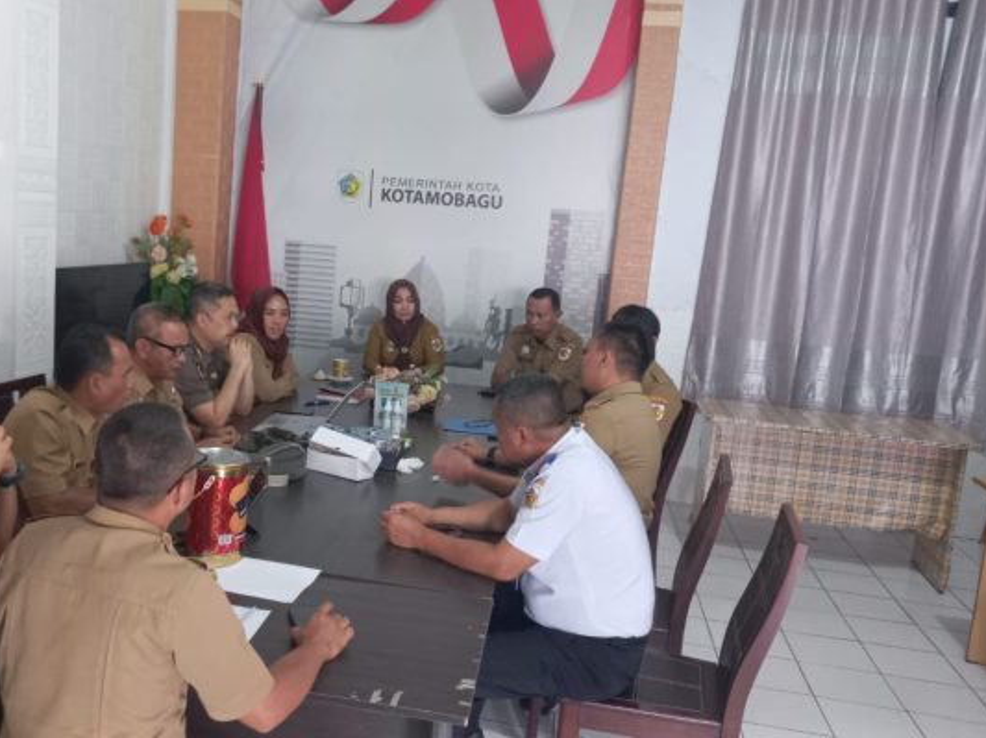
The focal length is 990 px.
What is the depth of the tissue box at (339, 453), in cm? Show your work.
Edge pixels: (308, 441), (380, 464)
Actual size ~ 21.1 cm
Size in the image = sqrt((380 - 308)**2 + (464 - 441)**2) = 76 px
Distance = focal length * actual size / size in the image = 990 * 21.1 / 76 = 274.9 cm
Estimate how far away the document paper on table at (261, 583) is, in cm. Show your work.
Edge pixels: (214, 571), (308, 587)
Actual size ~ 19.0 cm
Size in the image = sqrt((308 - 214)**2 + (587 - 571)**2) = 95 px
Distance = focal length * actual size / size in the image = 990 * 19.0 / 95 = 198.0 cm
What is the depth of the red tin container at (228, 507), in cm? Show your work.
Edge pixels: (236, 448), (210, 566)
Actual size ~ 24.4 cm
Size in the image = sqrt((236 - 210)**2 + (566 - 448)**2) = 121 px
Distance = focal length * actual size / size in the image = 990 * 24.4 / 121 = 199.6 cm
